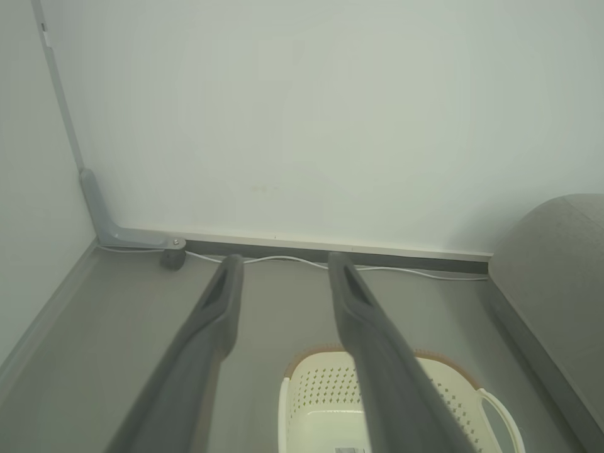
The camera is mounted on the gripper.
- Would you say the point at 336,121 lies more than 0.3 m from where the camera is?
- yes
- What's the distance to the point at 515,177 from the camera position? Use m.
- 0.736 m
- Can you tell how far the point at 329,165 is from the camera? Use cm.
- 70.5 cm
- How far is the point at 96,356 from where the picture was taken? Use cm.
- 56.1 cm
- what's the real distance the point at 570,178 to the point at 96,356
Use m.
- 1.129 m
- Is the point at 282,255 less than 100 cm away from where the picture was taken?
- yes
